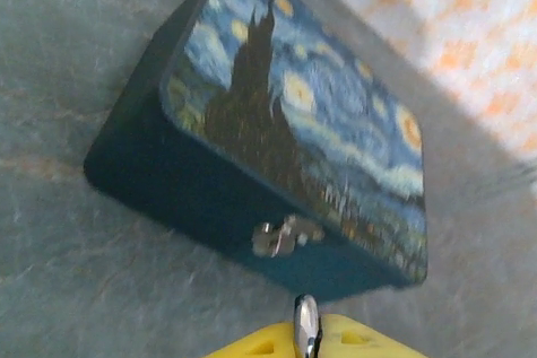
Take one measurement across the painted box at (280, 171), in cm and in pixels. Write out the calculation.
Physical span: about 14.1 cm
Endpoints: (232, 258), (349, 49)
Apparent span = sqrt((349 - 232)^2 + (258 - 49)^2) = 240 px
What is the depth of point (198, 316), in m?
0.219
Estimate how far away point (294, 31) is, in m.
0.235
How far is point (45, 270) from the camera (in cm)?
17.7
